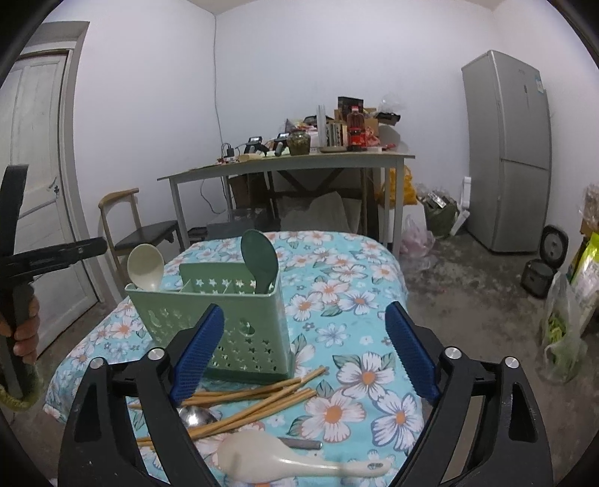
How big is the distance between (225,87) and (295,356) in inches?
102.72

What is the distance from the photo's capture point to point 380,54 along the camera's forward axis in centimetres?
147.6

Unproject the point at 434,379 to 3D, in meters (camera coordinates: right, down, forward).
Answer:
(0.045, 0.046, 0.061)

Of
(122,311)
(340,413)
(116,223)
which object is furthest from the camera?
(116,223)

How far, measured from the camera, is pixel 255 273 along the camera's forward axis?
0.764 ft

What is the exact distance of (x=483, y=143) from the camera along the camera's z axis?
1.328 meters

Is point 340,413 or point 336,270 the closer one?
point 340,413

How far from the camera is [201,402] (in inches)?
8.16

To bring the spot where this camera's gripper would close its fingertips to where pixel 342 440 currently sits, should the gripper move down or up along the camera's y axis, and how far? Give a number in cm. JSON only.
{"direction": "down", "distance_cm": 15.6}

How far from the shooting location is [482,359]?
0.659 meters

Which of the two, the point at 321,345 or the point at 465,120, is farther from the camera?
the point at 465,120

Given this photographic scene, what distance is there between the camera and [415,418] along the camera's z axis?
176 millimetres

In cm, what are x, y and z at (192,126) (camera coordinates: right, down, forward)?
(-107.0, -113.2, 176.3)

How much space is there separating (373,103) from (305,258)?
6.069 ft

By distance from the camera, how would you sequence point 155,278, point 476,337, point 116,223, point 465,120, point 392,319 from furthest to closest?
point 465,120
point 116,223
point 476,337
point 155,278
point 392,319

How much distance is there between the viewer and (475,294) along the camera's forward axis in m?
1.039

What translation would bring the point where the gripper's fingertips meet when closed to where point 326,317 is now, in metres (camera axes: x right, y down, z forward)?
(0.030, 0.072, 0.209)

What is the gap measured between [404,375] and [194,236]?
1.829m

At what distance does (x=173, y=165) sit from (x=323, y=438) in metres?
2.030

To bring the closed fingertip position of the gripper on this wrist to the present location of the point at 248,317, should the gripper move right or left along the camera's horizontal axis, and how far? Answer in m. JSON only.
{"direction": "left", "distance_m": 0.055}

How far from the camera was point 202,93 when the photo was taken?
1.779 metres

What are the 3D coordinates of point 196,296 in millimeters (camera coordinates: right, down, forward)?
(-105, 47, 198)

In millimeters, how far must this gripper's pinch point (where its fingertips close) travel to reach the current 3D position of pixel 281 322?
103

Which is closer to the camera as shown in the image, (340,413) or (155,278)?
(340,413)

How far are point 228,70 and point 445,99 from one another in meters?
2.197

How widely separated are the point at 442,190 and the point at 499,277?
102.4 cm

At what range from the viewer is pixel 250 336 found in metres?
0.215
